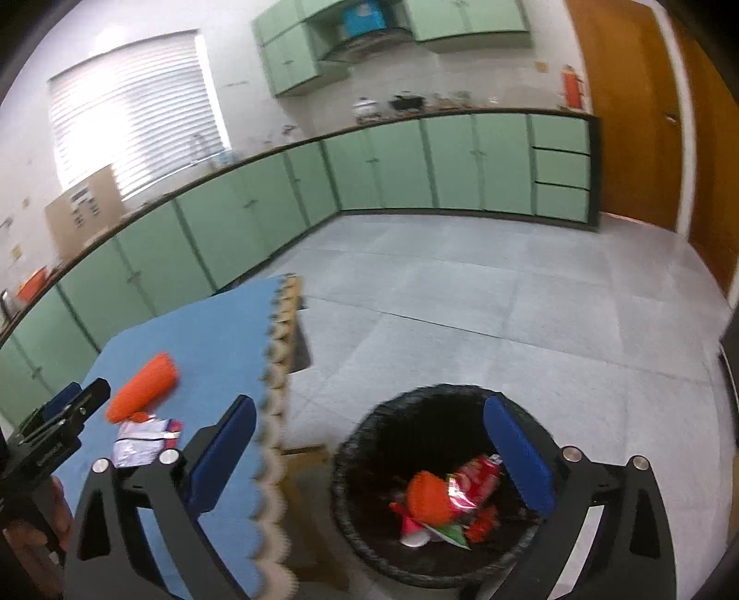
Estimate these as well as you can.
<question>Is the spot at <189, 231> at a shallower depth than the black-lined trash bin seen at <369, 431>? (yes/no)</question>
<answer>No.</answer>
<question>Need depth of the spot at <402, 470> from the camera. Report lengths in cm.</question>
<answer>48.2 cm.</answer>
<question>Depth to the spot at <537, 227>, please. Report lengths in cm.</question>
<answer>149.8 cm.</answer>
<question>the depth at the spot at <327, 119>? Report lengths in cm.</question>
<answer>237.6 cm.</answer>
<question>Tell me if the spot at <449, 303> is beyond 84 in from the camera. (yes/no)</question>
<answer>No.</answer>
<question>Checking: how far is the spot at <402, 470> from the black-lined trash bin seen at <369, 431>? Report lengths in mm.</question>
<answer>137 mm.</answer>
